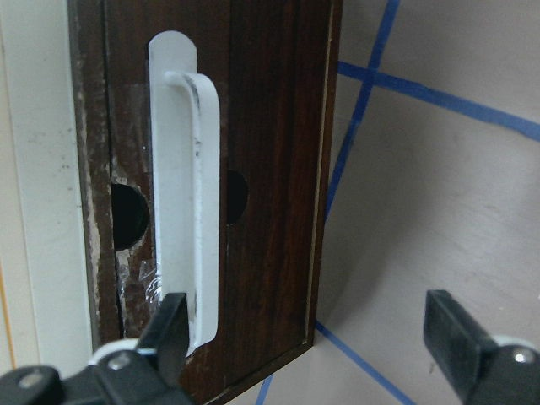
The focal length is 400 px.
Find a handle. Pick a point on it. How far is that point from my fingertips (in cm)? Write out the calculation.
Where the fingertips would meet: at (305, 296), depth ≈ 15.9 cm
Handle: at (184, 105), depth ≈ 21.5 cm
Ahead = object depth - fingertip depth = 21.5 - 15.9 = 5.6 cm
Right of the fingertips ≈ -6.2 cm
Down from the fingertips ≈ -9.1 cm
Total distance = √(ahead² + right² + down²) = √(5.6² + (-6.2)² + (-9.1)²) = 12.4 cm
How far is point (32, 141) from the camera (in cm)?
18.0
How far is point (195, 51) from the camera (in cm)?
21.9
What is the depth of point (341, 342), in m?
0.368
